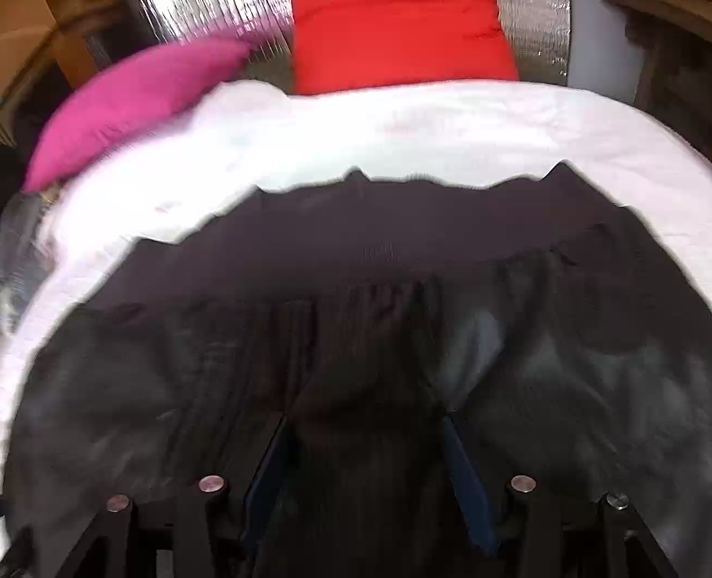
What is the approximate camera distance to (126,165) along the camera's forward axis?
401mm

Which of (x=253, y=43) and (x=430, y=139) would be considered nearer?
(x=430, y=139)

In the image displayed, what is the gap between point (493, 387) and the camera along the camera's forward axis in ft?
0.399

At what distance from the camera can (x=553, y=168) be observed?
0.252m

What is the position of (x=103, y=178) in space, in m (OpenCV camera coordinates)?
(-0.406, -0.191, 0.409)

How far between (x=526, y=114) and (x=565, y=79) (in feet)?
1.498

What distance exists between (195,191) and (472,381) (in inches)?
15.24

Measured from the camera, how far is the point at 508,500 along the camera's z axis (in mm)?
64

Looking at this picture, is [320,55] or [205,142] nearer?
[205,142]

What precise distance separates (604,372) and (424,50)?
55.6cm

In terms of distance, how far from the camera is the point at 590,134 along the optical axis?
28.7cm

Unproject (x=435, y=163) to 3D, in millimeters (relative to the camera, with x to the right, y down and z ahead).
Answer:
(71, -115, 285)

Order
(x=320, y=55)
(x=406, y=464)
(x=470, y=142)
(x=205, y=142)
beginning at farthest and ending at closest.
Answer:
(x=320, y=55) → (x=205, y=142) → (x=470, y=142) → (x=406, y=464)

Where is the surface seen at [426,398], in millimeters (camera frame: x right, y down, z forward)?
(27, 43, 125)

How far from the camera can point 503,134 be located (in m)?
0.301

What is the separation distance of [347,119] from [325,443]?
0.381 m

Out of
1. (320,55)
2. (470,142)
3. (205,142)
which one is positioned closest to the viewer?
(470,142)

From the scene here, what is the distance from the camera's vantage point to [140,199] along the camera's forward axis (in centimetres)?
39.1

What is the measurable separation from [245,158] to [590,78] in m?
0.785

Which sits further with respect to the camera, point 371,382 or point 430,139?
point 430,139

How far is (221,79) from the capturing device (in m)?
0.477

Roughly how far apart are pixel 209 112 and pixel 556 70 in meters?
0.726

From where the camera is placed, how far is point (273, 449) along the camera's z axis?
0.091 metres
